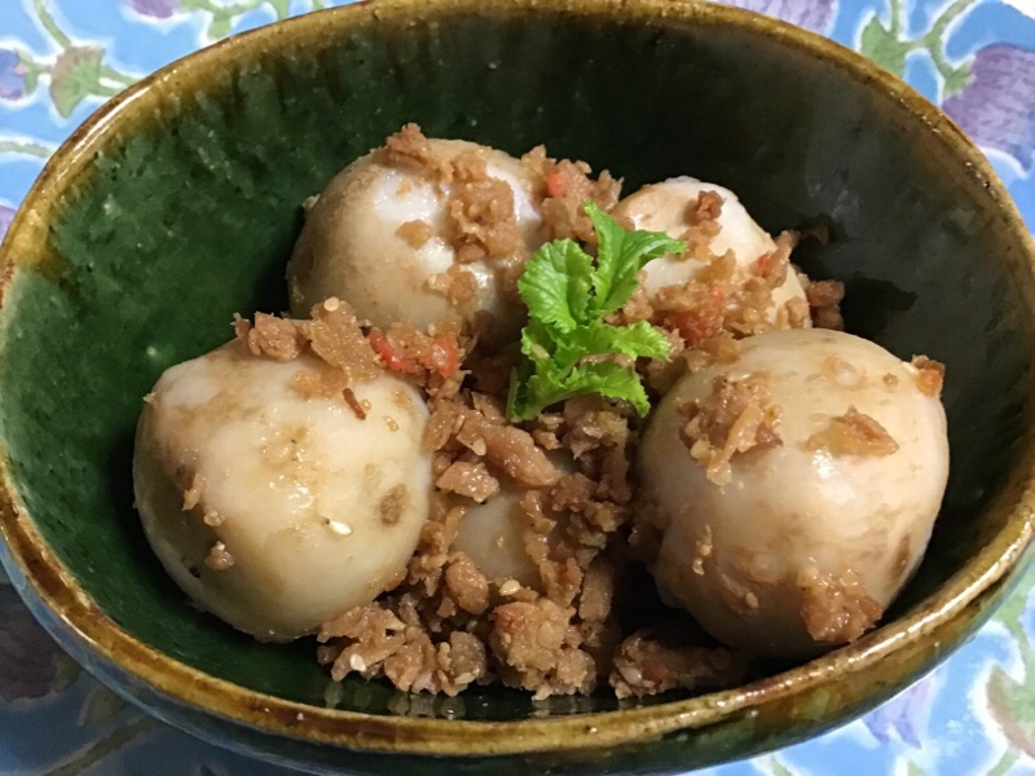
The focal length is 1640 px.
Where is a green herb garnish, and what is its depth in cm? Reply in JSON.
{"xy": [582, 321], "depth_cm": 26.2}
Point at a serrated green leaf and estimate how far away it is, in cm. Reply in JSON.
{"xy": [622, 259], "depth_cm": 26.2}
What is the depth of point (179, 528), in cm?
25.4
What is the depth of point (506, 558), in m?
0.265
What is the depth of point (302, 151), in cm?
30.2
